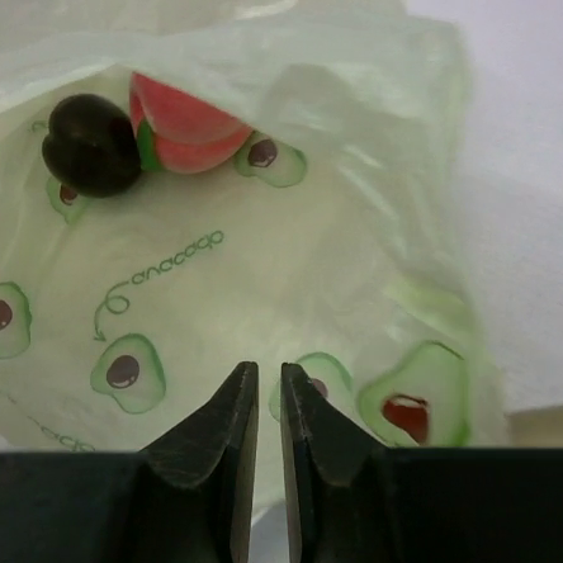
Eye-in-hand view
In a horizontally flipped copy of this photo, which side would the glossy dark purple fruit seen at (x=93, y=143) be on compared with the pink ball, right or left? Right
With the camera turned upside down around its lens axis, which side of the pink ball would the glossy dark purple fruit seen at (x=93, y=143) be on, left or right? Right
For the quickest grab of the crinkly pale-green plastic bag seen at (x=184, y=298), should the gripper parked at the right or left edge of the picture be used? Left
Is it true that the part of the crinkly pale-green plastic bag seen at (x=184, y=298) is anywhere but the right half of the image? Yes
